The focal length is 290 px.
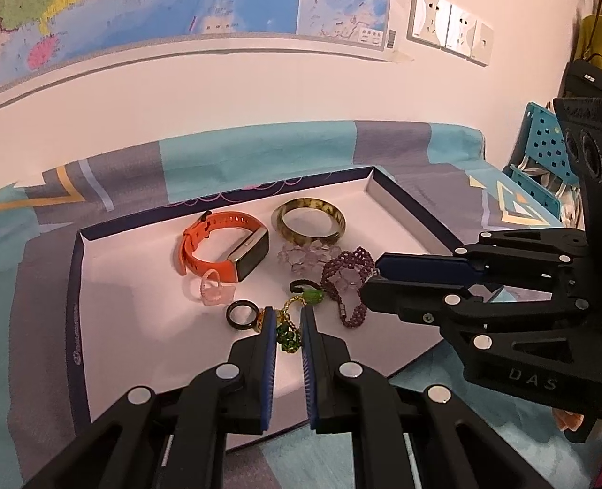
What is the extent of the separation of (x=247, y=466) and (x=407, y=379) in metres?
0.113

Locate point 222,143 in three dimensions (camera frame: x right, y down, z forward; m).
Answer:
(-0.087, -0.113, 0.300)

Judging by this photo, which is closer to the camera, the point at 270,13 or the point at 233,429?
the point at 233,429

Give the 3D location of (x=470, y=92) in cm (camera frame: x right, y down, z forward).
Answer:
(34.6, -30.2, 44.9)

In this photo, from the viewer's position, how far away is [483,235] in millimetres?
148

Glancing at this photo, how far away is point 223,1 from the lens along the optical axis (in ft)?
0.676

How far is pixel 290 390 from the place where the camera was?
6.08 inches

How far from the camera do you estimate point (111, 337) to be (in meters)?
0.156

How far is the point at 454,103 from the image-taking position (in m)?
0.449

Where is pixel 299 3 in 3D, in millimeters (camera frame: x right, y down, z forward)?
(2, -269, 238)

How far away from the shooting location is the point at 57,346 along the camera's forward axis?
5.47 inches

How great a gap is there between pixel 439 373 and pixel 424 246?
0.421 feet

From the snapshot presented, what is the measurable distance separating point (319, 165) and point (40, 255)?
0.345 meters

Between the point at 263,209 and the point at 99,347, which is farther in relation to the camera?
the point at 263,209

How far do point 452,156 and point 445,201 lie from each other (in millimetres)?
231

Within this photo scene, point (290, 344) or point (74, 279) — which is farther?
point (74, 279)

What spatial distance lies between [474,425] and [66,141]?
37.0 cm

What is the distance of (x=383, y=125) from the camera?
396 millimetres

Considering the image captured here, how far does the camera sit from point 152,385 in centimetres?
14.0

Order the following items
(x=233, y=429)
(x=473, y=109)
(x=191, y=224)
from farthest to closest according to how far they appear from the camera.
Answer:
1. (x=473, y=109)
2. (x=191, y=224)
3. (x=233, y=429)

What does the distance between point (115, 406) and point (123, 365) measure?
113mm

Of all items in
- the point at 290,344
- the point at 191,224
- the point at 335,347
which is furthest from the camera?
the point at 191,224

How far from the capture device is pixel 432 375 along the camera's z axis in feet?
0.552
